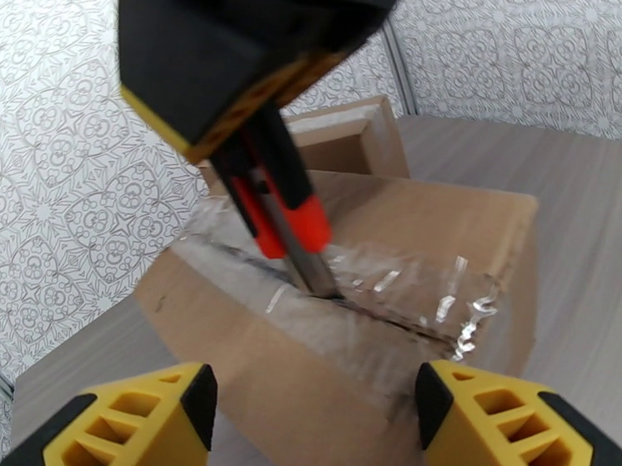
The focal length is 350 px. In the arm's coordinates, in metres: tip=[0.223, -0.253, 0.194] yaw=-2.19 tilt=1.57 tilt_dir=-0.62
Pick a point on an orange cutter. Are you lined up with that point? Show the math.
Orange cutter: at (288, 212)
Where the gripper would land if lowered straight down: (345, 421)
Gap right in the picture ≈ 0.000 m
Gap up in the picture ≈ 0.049 m
Picture right, in the arm's axes = (cos(yaw), sin(yaw)) = (cos(-2.19), sin(-2.19)) = (-0.580, -0.814)
Picture up, in the arm's axes = (-sin(yaw), cos(yaw)) = (0.814, -0.580)
Move = gap right × picture right + gap up × picture up = 0.000 × (-0.580, -0.814) + 0.049 × (0.814, -0.580) = (0.040, -0.028) m
Goal = tip + move = (0.223, -0.253) + (0.040, -0.028) = (0.263, -0.281) m
Length of the move = √(0.040² + (-0.028)²) = 0.049 m
Lined up (within 0.02 m)? 0.049 ≥ 0.02, so no
